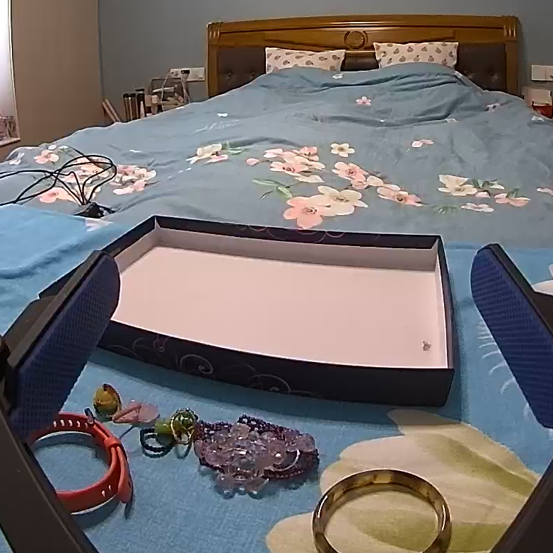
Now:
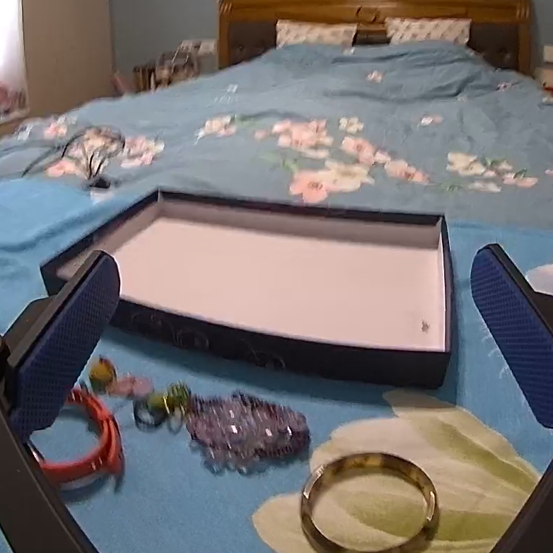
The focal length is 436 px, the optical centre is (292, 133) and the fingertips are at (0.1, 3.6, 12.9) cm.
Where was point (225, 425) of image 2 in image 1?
[234, 448]
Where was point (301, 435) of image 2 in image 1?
[310, 456]
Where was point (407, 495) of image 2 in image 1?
[418, 511]
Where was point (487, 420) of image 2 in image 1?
[492, 434]
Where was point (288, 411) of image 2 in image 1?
[295, 433]
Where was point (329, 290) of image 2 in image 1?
[329, 314]
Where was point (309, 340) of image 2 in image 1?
[313, 362]
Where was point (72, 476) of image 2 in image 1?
[81, 504]
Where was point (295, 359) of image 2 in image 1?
[300, 382]
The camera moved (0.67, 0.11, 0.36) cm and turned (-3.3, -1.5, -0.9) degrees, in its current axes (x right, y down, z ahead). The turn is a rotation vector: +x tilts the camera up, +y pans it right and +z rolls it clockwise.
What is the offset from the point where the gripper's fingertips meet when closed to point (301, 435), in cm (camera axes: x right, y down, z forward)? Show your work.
Same point in image 1: (310, 456)
Lens distortion: too large to triangulate
Depth ~ 18.2 cm
Right of the camera ~ 0.5 cm
Down from the camera ~ 15.3 cm
Offset = (right, down, depth) - fingertips = (0.5, 15.3, 18.2) - (0.1, 3.6, 12.9) = (0.4, 11.7, 5.3) cm
If I closed now, would that point be between the fingertips? no
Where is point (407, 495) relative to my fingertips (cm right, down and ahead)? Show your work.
Same point in image 1: (418, 511)
Lens distortion: too large to triangulate
Depth ~ 14.4 cm
Right of the camera ~ 5.3 cm
Down from the camera ~ 16.8 cm
Offset = (right, down, depth) - fingertips = (5.3, 16.8, 14.4) - (0.1, 3.6, 12.9) = (5.2, 13.2, 1.5) cm
If I closed now, would that point be between the fingertips? no
